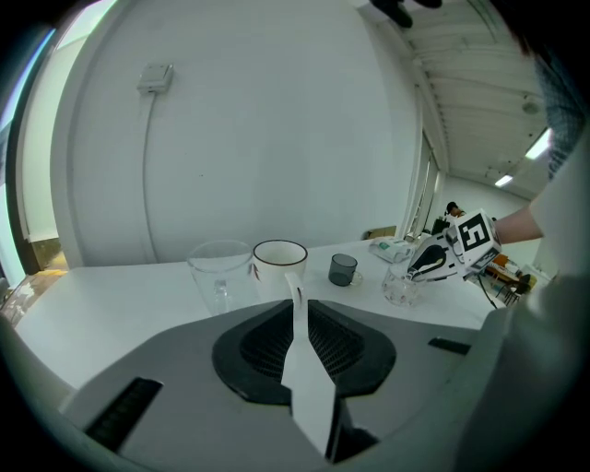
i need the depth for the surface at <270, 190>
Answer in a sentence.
The camera sees the surface at <270, 190> at a depth of 0.449 m.

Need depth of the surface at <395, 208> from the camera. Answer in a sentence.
From where the picture was taken, the surface at <395, 208> is about 1.018 m away.

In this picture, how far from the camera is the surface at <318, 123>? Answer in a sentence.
In this image, the depth of the surface at <318, 123> is roughly 0.444 m.

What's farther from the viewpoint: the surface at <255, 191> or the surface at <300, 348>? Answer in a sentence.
Between the surface at <255, 191> and the surface at <300, 348>, the object deeper in the scene is the surface at <255, 191>.

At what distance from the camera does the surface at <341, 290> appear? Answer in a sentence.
The camera is separated from the surface at <341, 290> by 0.264 m.

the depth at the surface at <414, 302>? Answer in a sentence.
The camera is separated from the surface at <414, 302> by 0.220 m.

